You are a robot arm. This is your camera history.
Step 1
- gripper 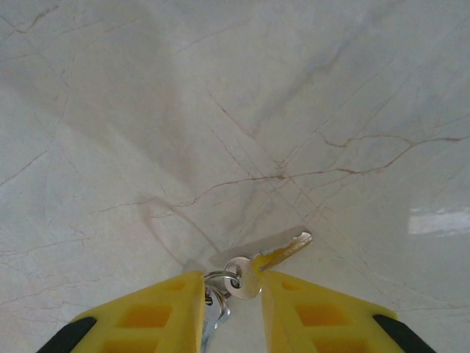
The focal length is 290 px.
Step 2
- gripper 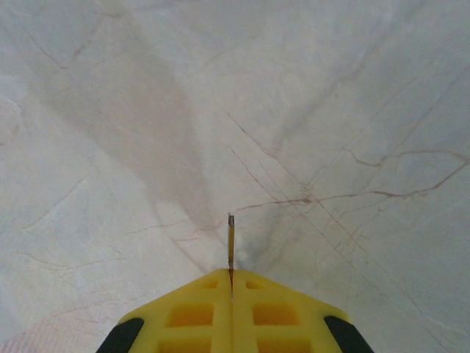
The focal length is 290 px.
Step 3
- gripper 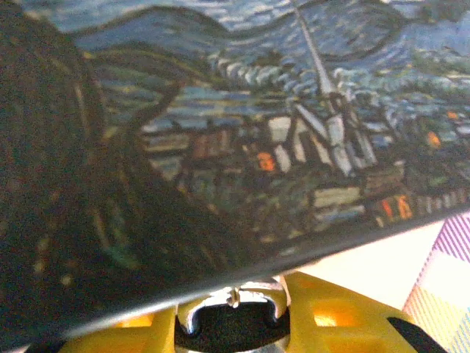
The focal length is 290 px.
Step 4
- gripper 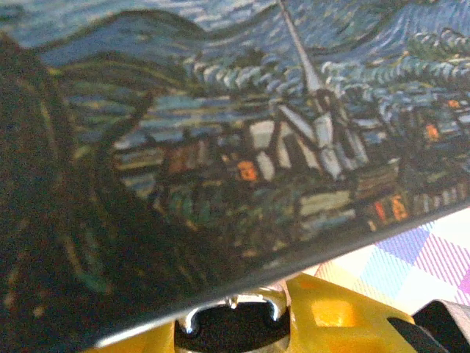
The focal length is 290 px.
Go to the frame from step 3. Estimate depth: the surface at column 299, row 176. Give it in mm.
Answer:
50
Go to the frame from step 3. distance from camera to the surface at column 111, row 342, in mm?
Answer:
53
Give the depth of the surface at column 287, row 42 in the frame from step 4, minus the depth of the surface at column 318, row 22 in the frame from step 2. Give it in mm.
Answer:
-25
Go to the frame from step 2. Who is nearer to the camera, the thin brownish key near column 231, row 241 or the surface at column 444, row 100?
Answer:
surface at column 444, row 100
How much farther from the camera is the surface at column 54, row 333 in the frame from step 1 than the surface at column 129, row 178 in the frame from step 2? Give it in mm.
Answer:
41
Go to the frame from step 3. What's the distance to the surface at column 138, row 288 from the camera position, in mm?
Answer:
45
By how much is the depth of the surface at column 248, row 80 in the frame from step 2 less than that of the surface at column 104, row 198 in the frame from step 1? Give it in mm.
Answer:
38
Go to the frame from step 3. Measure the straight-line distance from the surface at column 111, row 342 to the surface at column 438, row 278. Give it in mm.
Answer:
736
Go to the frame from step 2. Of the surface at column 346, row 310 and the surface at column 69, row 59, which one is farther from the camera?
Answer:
surface at column 69, row 59
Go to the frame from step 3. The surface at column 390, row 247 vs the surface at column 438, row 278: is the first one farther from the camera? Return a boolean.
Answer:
False
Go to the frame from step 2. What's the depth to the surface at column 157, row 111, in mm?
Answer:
109
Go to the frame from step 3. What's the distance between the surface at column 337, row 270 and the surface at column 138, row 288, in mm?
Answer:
361
